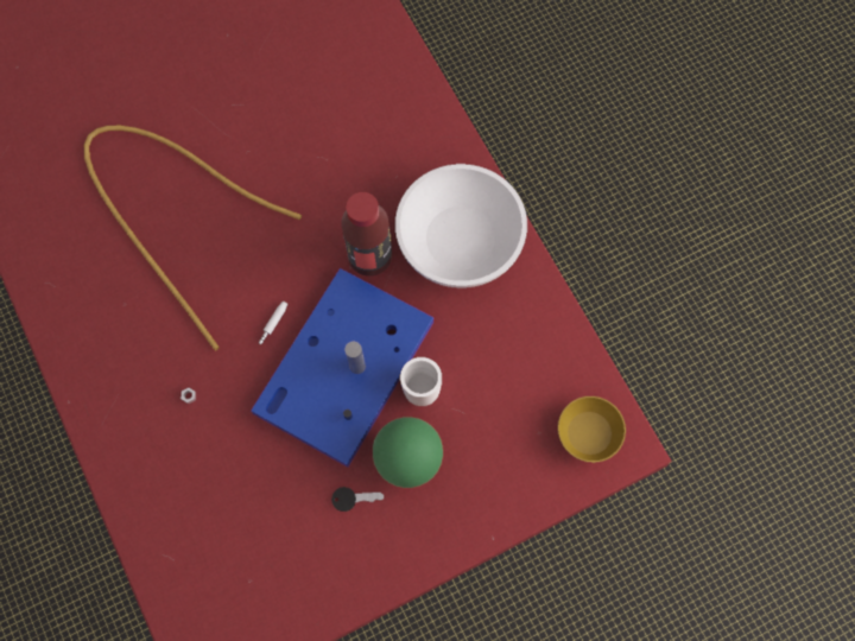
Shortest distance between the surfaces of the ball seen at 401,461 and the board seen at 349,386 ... 0.018 metres
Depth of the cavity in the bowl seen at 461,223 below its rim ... 0.036 metres
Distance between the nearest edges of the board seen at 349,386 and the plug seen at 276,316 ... 0.028 metres
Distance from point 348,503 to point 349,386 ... 0.114 metres
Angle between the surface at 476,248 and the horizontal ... 0°
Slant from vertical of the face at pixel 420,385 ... 90°
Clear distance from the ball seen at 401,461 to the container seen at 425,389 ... 0.019 metres
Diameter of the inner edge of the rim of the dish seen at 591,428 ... 0.062 metres
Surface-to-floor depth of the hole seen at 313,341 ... 0.007 metres
